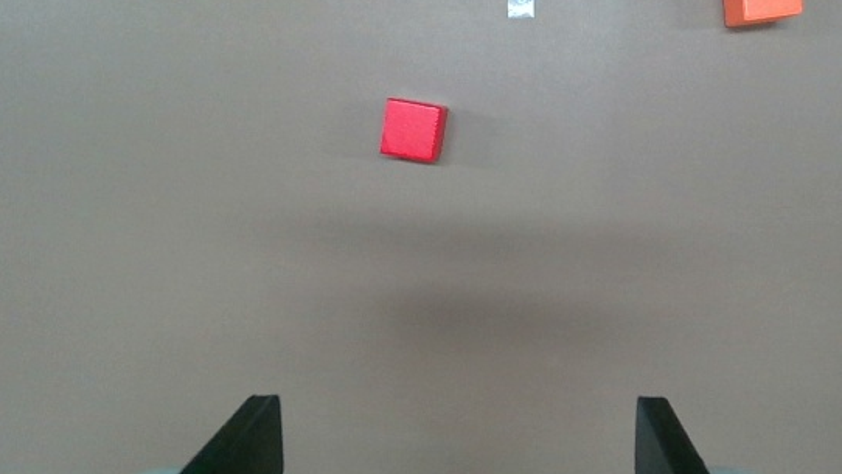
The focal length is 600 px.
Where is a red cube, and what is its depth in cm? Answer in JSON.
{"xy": [414, 129], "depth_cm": 52.6}
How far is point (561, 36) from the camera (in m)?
0.56
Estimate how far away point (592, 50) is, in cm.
55.6
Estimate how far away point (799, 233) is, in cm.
57.7
